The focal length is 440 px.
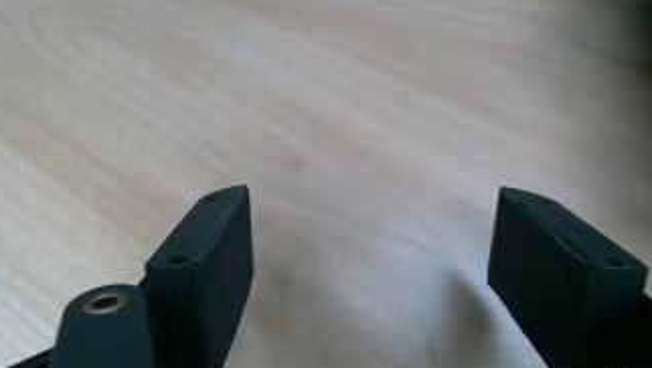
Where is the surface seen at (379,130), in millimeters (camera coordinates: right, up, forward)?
(18, 18, 150)

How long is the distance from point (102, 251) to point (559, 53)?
0.172m

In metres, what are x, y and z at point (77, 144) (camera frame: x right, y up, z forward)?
(-0.082, 0.013, 0.147)

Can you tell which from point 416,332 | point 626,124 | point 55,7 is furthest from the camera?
point 55,7

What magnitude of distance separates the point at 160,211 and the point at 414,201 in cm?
7.7

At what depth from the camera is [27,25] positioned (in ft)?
0.612

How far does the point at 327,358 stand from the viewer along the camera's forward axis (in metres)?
0.109

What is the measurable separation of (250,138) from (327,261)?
5.1 centimetres

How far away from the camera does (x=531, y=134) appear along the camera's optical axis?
0.146m

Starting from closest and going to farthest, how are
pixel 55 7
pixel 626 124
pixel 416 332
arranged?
pixel 416 332, pixel 626 124, pixel 55 7

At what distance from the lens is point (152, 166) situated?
0.142 metres

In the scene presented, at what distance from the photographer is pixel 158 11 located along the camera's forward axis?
0.185 meters

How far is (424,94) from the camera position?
0.158m

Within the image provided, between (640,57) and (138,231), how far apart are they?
18.7 centimetres

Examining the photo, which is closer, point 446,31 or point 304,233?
point 304,233

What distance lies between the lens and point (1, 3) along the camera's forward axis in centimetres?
19.4

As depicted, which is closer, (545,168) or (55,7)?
(545,168)

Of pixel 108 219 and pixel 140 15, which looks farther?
pixel 140 15

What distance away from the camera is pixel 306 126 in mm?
151

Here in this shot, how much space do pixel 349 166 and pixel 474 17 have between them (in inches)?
3.50

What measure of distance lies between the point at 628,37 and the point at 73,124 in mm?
207

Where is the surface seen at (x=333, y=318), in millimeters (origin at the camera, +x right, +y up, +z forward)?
(2, -36, 115)

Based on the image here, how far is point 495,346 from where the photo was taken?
0.112 metres
